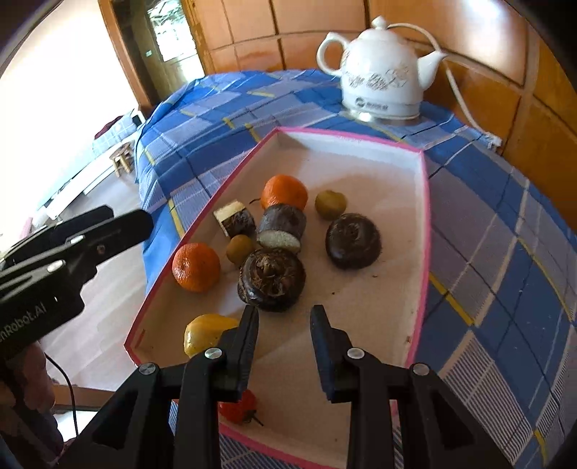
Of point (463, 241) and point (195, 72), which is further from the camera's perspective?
point (195, 72)

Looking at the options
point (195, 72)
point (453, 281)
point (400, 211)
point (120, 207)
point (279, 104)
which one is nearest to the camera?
point (453, 281)

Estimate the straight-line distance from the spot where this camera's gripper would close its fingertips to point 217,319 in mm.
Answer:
46

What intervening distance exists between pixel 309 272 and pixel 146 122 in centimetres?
74.8

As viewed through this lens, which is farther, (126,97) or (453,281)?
(126,97)

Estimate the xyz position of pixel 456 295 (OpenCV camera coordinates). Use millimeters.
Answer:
(144, 36, 142)

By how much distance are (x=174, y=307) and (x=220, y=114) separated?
452 millimetres

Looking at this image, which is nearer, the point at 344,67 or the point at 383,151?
the point at 383,151

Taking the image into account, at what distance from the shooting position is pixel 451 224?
0.586ft

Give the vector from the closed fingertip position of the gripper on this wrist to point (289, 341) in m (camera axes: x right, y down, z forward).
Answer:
(0.003, 0.026, 0.017)

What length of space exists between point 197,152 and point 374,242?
0.263 m

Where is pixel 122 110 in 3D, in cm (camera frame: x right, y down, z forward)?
(-181.0, -158.6, 160.9)

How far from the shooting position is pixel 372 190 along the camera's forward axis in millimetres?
210

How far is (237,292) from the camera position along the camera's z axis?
0.569 ft

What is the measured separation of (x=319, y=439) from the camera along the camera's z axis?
0.343 feet

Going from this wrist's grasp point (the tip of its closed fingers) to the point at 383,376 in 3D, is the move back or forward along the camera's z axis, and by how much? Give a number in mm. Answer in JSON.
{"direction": "back", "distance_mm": 67}

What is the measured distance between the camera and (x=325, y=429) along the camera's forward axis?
10.8 centimetres

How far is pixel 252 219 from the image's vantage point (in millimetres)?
185

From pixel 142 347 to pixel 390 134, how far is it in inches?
15.79

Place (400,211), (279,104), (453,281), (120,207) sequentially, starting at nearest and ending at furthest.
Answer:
(453,281)
(400,211)
(279,104)
(120,207)

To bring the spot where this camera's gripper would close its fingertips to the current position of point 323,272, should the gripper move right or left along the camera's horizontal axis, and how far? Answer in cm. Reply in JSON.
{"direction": "right", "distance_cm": 3.0}

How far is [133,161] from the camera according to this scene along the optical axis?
153.9 centimetres

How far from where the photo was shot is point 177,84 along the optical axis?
9.270 feet

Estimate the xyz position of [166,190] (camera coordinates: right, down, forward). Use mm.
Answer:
(-160, -83, 263)

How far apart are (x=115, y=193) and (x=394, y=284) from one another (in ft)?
6.672

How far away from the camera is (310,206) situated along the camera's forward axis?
0.211 m

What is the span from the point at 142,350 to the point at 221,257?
0.111m
